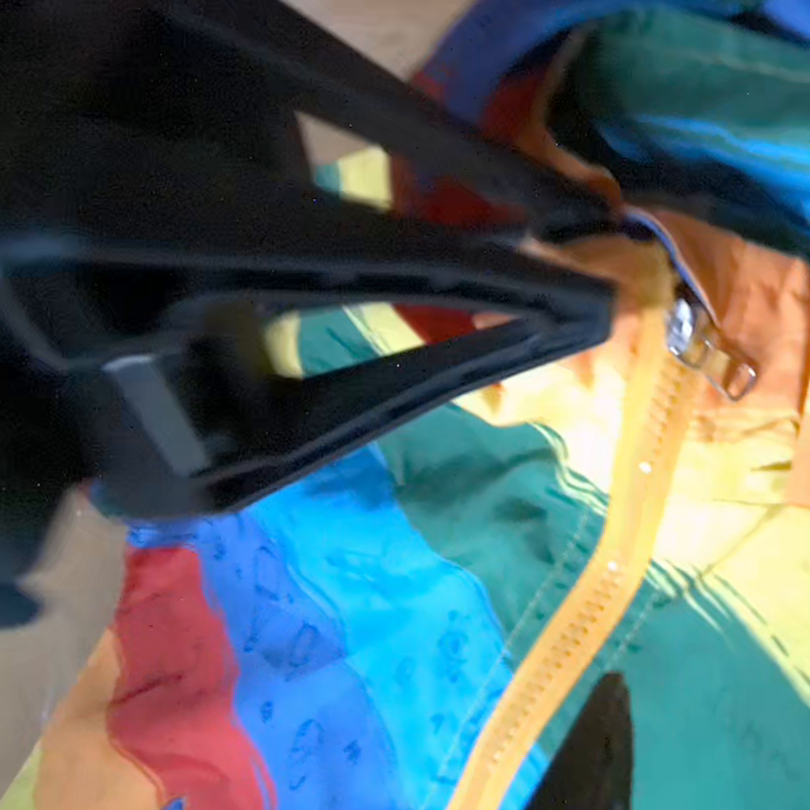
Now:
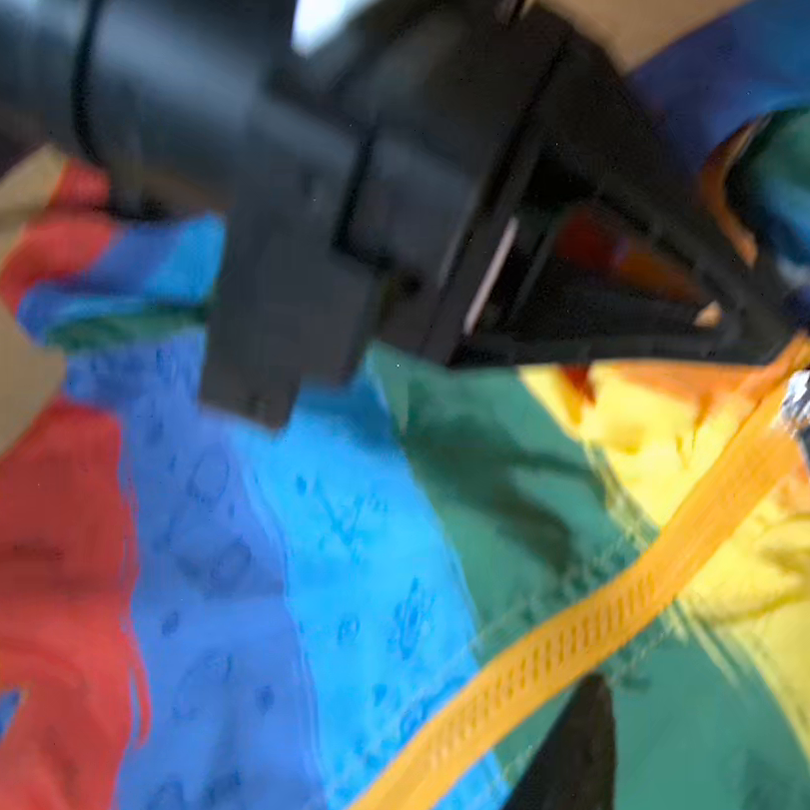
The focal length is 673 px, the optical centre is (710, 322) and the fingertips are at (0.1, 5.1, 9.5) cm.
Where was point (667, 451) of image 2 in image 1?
[584, 421]
